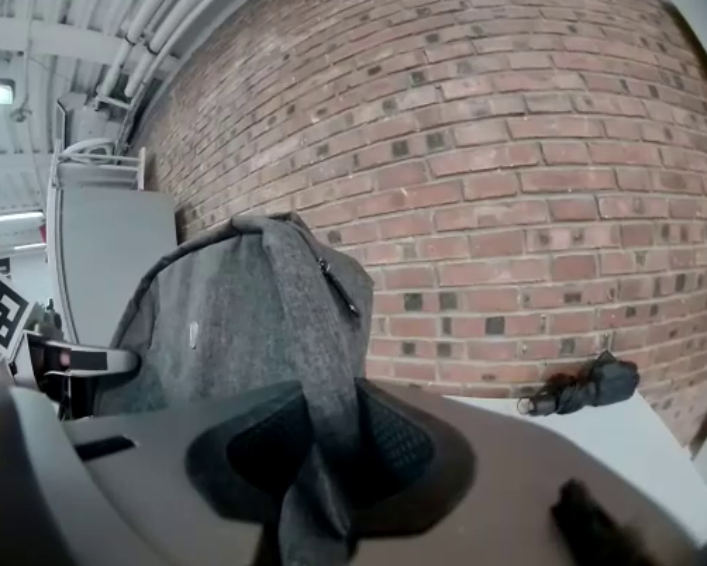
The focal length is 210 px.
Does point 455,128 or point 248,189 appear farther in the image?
point 248,189

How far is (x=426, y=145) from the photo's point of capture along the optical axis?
0.411 m

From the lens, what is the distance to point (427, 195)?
0.434 m

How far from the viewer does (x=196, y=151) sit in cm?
74.5

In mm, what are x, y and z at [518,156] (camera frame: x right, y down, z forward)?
(346, -254, 342)

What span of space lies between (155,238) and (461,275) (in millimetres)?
1147

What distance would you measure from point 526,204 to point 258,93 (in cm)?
88.0

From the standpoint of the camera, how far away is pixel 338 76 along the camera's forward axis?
44.4 centimetres

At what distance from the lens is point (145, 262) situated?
671mm

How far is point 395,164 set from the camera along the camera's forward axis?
448 mm

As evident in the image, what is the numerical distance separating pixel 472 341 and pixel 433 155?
422 millimetres

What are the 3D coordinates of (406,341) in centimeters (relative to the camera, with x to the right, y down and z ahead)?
(13.1, 14.4, 51.3)

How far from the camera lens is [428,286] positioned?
470 mm

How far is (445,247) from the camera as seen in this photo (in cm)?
44.1

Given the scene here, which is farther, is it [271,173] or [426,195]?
[271,173]

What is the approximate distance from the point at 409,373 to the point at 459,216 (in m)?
0.396

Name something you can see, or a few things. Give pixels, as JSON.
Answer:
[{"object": "backpack", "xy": [233, 325]}]

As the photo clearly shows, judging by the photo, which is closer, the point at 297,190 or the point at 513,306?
the point at 513,306
